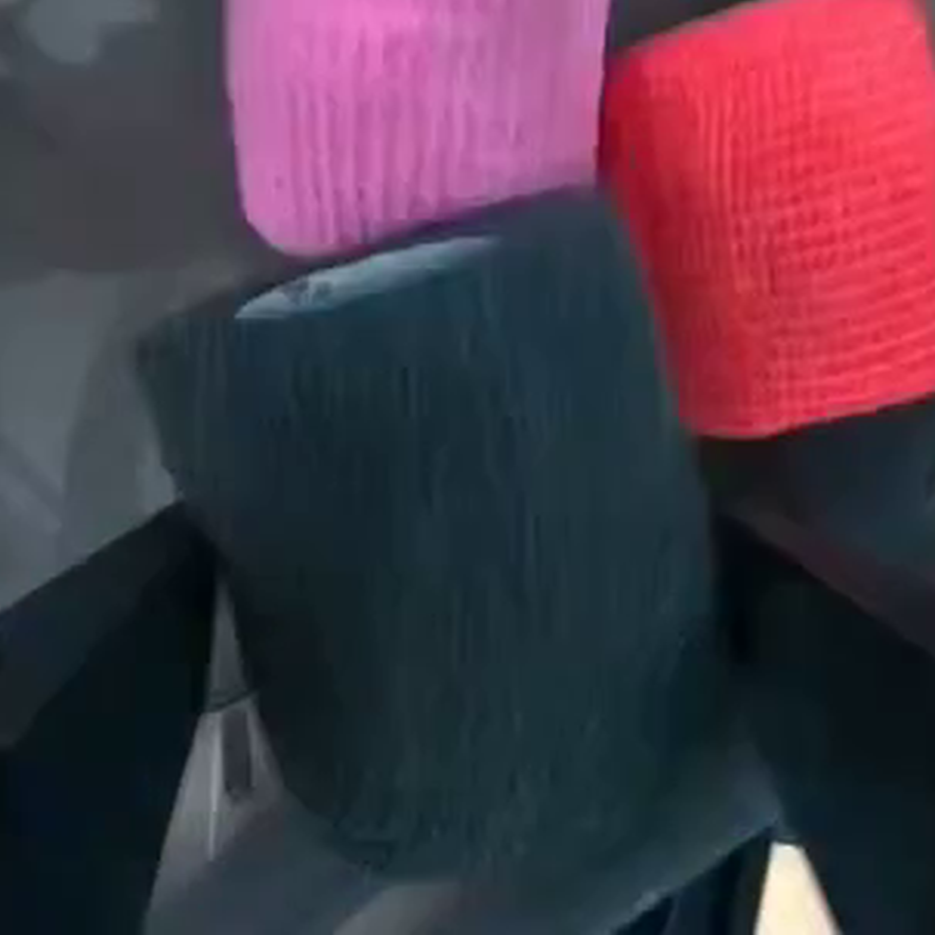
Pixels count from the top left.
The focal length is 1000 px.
The real width of the black roll seen at <445, 535> is roughly 0.045 meters.
Measured from the camera, the farther of the red roll seen at <800, 192> and the black roll seen at <445, 535> is the red roll.
In camera coordinates, the pink roll seen at <415, 26> has a depth of 0.096 meters.
